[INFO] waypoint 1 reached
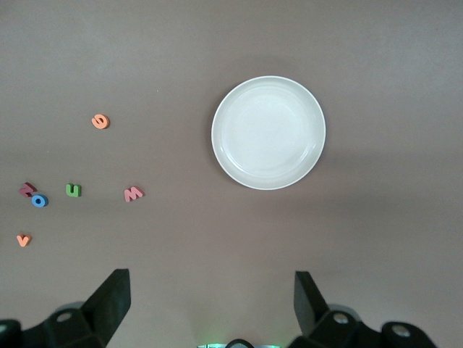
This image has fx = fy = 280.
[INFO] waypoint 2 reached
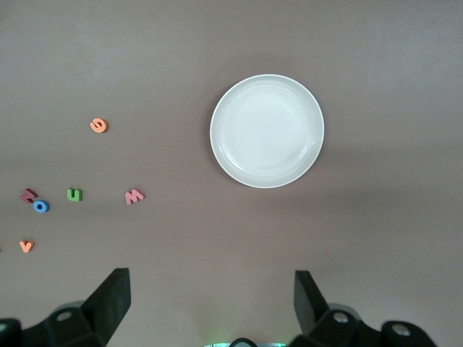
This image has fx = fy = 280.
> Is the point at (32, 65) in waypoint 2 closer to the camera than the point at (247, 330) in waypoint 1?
yes
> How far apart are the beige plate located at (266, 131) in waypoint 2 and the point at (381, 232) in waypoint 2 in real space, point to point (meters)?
0.317 meters
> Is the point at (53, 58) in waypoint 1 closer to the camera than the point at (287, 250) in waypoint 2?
yes
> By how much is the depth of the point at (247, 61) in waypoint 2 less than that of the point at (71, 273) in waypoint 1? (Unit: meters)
0.120 meters
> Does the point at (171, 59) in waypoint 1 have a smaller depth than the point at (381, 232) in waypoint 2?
yes
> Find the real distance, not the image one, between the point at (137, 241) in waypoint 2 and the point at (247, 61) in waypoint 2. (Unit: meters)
0.409 meters
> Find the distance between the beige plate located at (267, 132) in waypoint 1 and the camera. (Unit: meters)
0.504 meters
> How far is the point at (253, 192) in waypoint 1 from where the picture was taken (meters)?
0.541 meters
